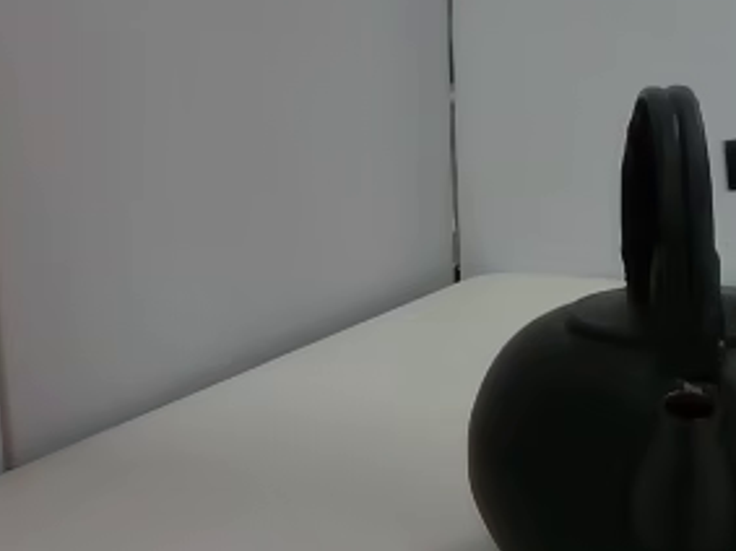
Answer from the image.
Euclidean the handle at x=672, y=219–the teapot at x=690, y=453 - 6.4 cm
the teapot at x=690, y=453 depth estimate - 42.5 cm
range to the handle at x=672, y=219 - 43.3 cm
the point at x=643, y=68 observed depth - 91.7 cm
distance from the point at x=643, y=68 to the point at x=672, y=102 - 47.9 cm
